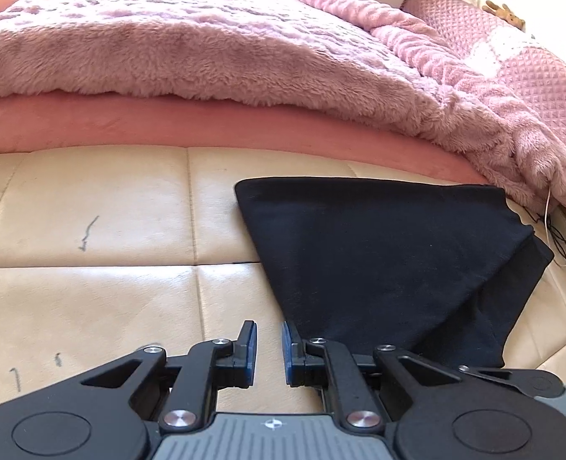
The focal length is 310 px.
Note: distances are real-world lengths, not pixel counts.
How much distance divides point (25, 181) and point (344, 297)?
32.2cm

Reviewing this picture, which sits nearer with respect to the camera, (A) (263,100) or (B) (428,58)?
(A) (263,100)

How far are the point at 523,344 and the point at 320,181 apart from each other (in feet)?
1.013

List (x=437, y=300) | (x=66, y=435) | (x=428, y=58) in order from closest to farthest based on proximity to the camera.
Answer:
(x=66, y=435), (x=437, y=300), (x=428, y=58)

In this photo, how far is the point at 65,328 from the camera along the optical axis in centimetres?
16.2

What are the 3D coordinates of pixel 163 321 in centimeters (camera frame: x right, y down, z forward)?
(-8.0, 6.1, 19.1)

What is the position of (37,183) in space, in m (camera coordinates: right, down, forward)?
(-0.237, -0.050, 0.231)

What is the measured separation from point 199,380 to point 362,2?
64.63 inches

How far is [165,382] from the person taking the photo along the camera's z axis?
80 millimetres

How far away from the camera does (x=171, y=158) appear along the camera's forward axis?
304 millimetres

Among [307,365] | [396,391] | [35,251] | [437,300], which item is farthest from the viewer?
[437,300]

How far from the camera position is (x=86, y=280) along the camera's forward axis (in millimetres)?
190

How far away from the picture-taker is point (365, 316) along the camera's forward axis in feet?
0.752

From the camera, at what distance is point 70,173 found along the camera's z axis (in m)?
0.252

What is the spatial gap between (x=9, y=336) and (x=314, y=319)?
0.730 ft

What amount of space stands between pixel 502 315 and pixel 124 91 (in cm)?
51.0

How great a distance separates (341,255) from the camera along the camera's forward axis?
0.261m

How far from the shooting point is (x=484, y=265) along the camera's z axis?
11.69 inches

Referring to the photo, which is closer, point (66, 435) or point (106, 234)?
point (66, 435)

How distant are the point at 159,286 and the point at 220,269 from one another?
1.94 inches

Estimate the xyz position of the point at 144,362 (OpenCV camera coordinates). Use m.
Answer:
(-0.040, 0.038, 0.077)

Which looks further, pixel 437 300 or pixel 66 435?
pixel 437 300

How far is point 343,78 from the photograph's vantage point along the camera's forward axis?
40.6 centimetres
